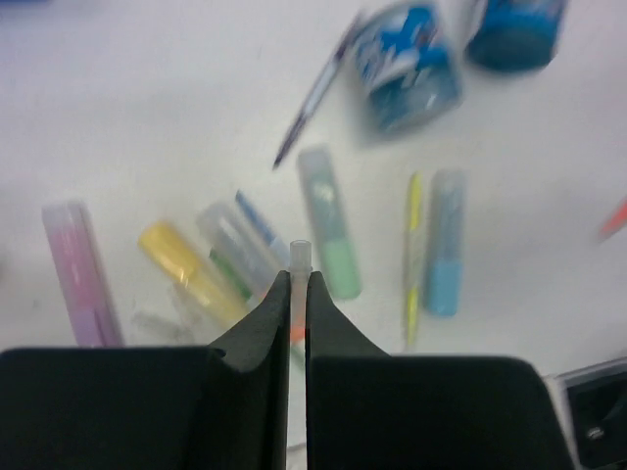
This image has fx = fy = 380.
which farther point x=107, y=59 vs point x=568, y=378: Point x=568, y=378
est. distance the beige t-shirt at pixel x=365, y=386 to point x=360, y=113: No beige t-shirt in this image
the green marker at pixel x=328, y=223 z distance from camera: 12.8 inches
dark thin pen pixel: x=313, y=98
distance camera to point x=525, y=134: 14.8 inches
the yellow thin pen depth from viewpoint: 13.2 inches
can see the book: No
